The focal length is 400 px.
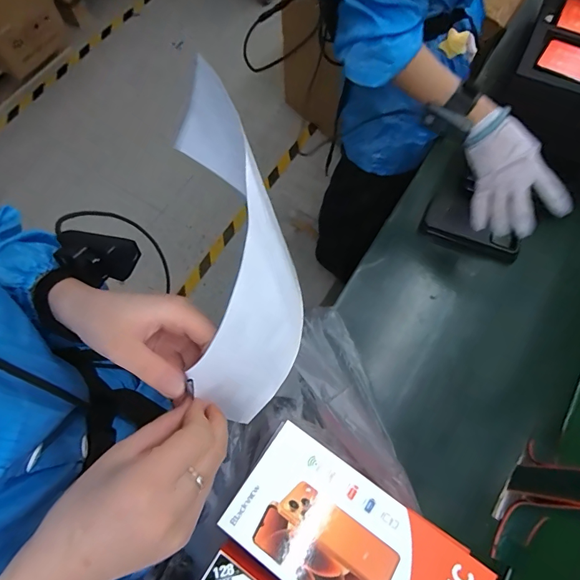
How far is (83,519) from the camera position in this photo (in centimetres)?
20.8

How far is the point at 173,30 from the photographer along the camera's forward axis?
2.018 m

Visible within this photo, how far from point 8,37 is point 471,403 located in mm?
2047

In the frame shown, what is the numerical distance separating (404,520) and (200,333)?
0.202 m

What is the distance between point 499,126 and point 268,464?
55.8 centimetres

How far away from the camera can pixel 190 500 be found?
8.51 inches

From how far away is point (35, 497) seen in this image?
295mm

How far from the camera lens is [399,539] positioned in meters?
0.292

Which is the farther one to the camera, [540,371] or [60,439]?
[540,371]

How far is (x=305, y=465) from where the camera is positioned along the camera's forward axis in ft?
1.021

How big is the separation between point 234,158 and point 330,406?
0.326 metres

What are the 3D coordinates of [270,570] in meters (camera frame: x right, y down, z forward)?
(-0.014, 0.200, 0.287)

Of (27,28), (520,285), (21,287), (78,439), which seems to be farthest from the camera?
(27,28)

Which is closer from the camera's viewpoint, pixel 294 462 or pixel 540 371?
pixel 294 462

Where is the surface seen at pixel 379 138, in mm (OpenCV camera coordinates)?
(177, -299, 799)

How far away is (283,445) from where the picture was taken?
318mm

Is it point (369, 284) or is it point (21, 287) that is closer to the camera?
point (21, 287)

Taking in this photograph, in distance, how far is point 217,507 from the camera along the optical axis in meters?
0.543

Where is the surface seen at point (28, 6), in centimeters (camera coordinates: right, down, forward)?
(-105.4, -114.2, 162.7)

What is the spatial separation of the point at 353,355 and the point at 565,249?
0.432 metres

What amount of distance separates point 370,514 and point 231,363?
6.13 inches

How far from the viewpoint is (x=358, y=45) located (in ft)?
1.827

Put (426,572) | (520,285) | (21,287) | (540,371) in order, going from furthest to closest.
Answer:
(520,285) > (540,371) > (21,287) > (426,572)
